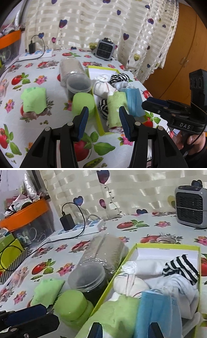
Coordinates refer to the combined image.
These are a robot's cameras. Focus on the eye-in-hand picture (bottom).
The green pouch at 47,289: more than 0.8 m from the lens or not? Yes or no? No.
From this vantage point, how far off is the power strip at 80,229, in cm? About 63.0 cm.
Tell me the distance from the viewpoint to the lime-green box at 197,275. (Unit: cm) About 19.7 cm.
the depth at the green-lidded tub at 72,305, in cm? About 21.5 cm.
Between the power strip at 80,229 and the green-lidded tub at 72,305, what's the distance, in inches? About 17.9 in.
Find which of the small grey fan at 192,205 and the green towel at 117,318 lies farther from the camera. The small grey fan.
